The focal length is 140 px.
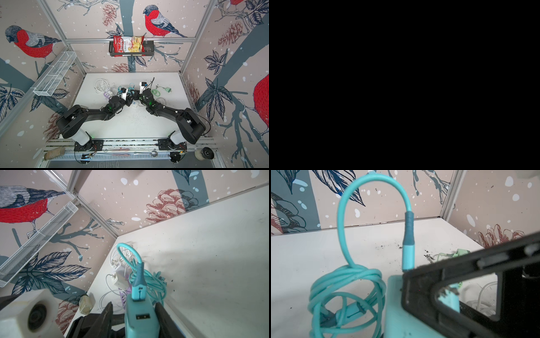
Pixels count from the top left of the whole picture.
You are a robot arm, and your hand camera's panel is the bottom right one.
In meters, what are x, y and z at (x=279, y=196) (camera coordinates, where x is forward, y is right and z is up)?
(0.389, -0.306, 0.131)

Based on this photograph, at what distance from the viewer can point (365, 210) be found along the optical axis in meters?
0.531

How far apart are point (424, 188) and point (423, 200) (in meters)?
0.049

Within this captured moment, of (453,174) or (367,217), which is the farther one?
(453,174)

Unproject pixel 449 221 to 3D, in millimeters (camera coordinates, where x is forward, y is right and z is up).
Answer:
(770, 246, 166)

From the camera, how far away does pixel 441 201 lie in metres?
0.717

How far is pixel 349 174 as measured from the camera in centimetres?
44.8

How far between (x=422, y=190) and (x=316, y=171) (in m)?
0.377

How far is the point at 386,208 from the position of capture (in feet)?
1.879

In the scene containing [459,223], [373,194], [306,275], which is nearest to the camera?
[306,275]

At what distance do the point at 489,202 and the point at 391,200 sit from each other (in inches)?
16.18

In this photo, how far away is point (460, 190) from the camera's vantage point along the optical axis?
67.6 centimetres

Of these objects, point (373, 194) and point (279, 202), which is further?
point (373, 194)

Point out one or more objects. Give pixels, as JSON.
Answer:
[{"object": "teal plug", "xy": [416, 331]}]

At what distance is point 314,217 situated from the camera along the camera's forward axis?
45.3 centimetres

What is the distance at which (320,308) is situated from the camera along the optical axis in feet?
0.340

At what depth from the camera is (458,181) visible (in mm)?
664

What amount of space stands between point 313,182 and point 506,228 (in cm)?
67.1
